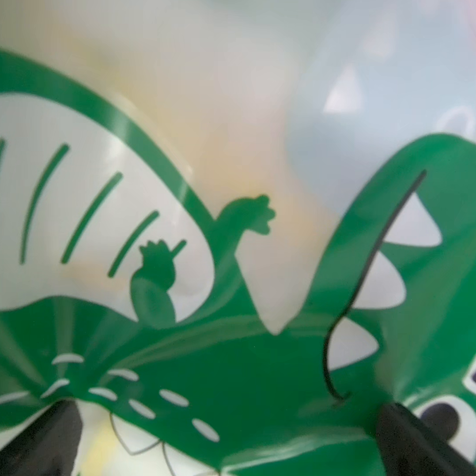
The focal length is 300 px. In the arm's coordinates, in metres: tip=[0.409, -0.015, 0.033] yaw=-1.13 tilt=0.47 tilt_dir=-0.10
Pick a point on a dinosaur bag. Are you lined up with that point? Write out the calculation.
Dinosaur bag: at (185, 193)
Spot straight below the gripper: (219, 384)
Offset right in the image ≈ -0.011 m
Offset up in the image ≈ 0.065 m
Image right, in the arm's axes = (cos(yaw), sin(yaw)) = (cos(-1.13), sin(-1.13)) = (0.427, -0.904)
Image up, in the arm's axes = (-sin(yaw), cos(yaw)) = (0.904, 0.427)
Move = offset right · image right + offset up · image up = -0.011 · (0.427, -0.904) + 0.065 · (0.904, 0.427) = (0.054, 0.038) m
Goal = tip + move = (0.409, -0.015) + (0.054, 0.038) = (0.463, 0.023) m
Distance to move = √(0.054² + 0.038²) = 0.066 m
Lined up (within 0.02 m)? 0.066 ≥ 0.02, so no
